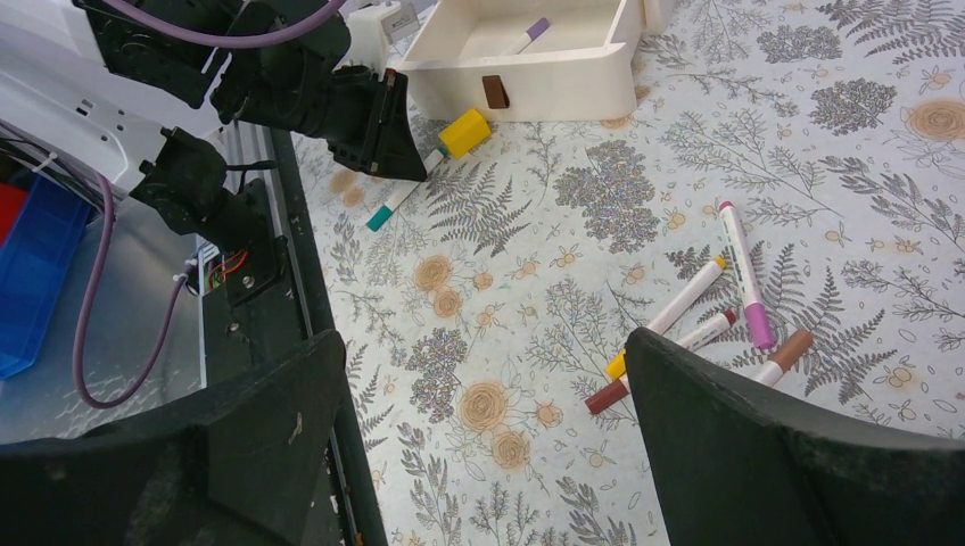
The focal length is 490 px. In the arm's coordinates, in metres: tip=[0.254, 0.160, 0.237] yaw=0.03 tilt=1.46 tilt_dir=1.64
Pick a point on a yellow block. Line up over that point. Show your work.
Yellow block: pixel (467, 131)
Spot straight below the gripper: (615, 479)
Error right in the image: about -0.103 m
Error up in the image: about 0.357 m
Image right, in the arm's axes = (cos(yaw), sin(yaw)) = (cos(0.03), sin(0.03)) = (1.000, 0.030)
Image up, in the arm's axes = (-sin(yaw), cos(yaw)) = (-0.030, 1.000)
Move = error right * image right + error up * image up = -0.103 * (1.000, 0.030) + 0.357 * (-0.030, 1.000) = (-0.114, 0.354) m
Goal = tip + move = (0.254, 0.160) + (-0.114, 0.354) = (0.140, 0.514) m
Distance to move = sqrt((-0.114)^2 + 0.354^2) = 0.372 m
Already lined up (within 0.02 m)? 0.372 >= 0.02, so no
